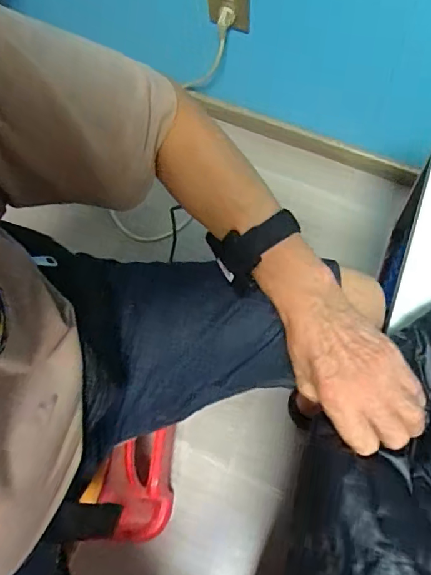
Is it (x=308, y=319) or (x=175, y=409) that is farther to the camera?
(x=175, y=409)

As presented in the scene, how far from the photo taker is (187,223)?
3.361ft

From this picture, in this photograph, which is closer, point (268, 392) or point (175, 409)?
point (175, 409)

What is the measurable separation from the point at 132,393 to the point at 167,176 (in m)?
0.24

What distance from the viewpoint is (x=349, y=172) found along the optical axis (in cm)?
101.9

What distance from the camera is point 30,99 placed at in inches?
10.60

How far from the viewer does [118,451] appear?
678 mm

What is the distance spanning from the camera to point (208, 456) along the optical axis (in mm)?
876

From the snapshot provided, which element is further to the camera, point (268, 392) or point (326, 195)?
point (326, 195)

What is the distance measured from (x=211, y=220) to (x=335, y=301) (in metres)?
0.12

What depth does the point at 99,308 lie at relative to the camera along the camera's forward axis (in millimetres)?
511

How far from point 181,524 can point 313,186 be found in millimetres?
684

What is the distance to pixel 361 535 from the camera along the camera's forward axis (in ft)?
1.07

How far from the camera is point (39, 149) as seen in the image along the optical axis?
29.6 centimetres

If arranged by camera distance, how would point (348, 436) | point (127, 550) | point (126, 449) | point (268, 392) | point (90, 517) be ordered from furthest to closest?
point (268, 392) > point (127, 550) > point (126, 449) > point (90, 517) > point (348, 436)

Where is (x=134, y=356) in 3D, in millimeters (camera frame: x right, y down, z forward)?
(-79, 66, 508)

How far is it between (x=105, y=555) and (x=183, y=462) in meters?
0.17

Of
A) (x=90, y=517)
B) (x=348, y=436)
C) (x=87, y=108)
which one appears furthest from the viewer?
(x=90, y=517)

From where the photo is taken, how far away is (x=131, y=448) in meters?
0.71

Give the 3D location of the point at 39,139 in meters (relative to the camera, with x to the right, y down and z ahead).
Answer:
(-0.106, -0.091, 0.290)

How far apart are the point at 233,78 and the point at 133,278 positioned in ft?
2.21

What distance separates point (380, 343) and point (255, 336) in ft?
0.46

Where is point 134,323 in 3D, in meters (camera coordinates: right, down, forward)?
(-0.080, 0.033, 0.506)
